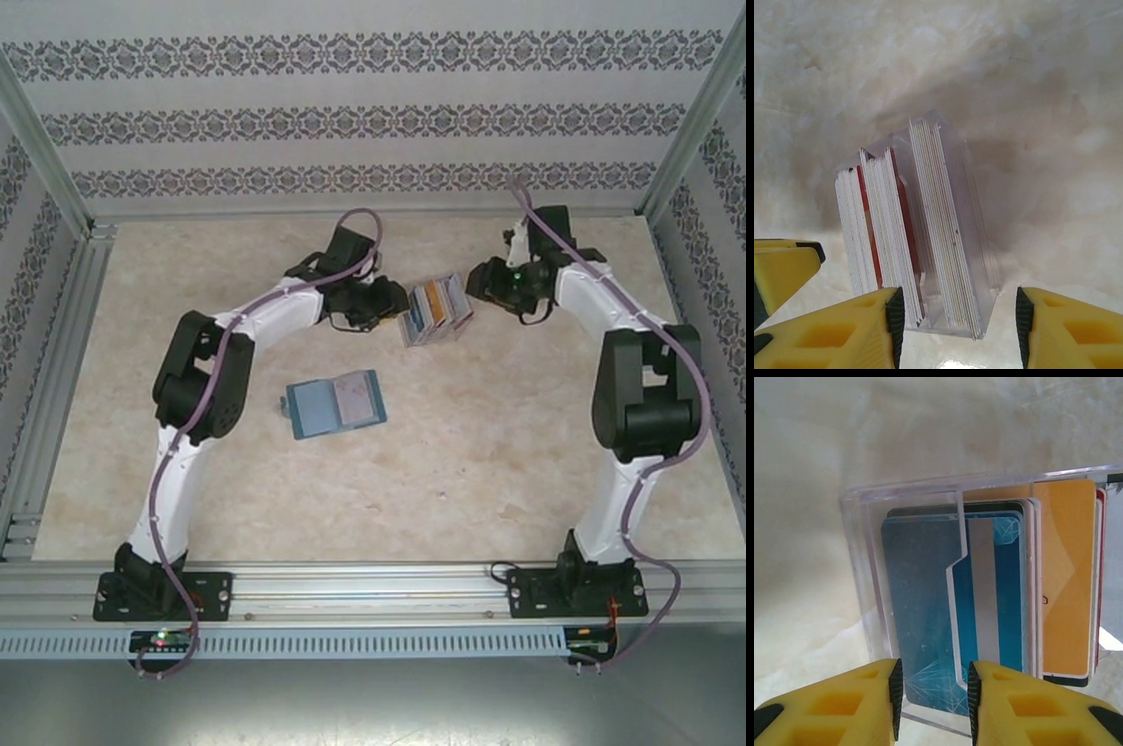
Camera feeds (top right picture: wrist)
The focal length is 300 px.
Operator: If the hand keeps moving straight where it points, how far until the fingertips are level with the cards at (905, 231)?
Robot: 5.0 centimetres.
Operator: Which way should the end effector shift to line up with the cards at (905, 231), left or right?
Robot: Left.
